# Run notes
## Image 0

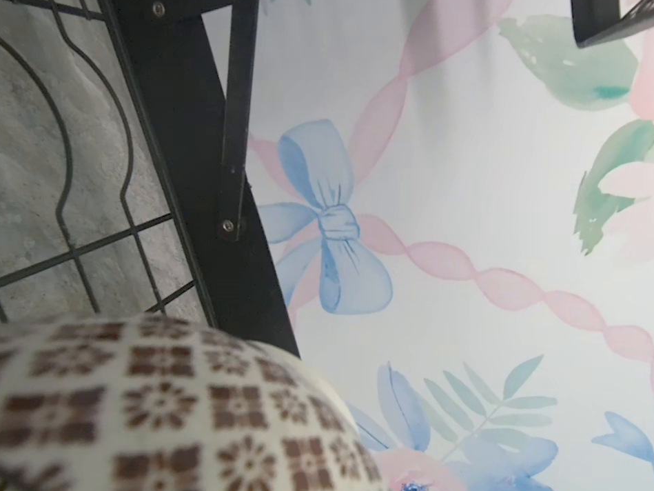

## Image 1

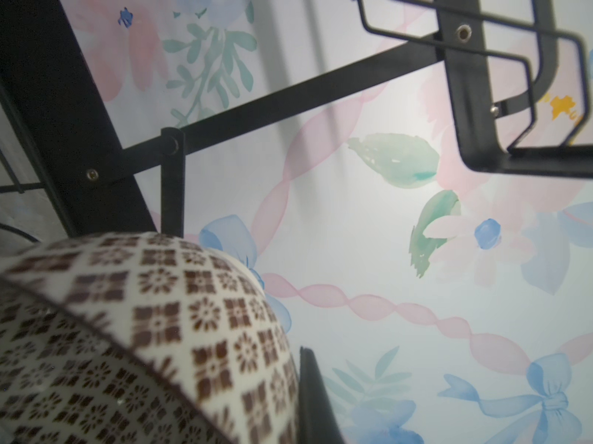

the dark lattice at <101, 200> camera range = 5 in.
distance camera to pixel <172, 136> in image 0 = 10 in.
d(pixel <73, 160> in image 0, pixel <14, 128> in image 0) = 1 in.
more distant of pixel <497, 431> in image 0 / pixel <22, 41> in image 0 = Pixel <497, 431> in image 0.
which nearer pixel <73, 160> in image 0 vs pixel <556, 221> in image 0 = Pixel <73, 160> in image 0.
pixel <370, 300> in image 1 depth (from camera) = 11 in.
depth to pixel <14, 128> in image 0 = 8 in.
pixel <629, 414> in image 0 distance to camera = 13 in.
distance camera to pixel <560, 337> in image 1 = 12 in.
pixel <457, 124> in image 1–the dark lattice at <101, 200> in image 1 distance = 7 in.
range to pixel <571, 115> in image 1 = 9 in.
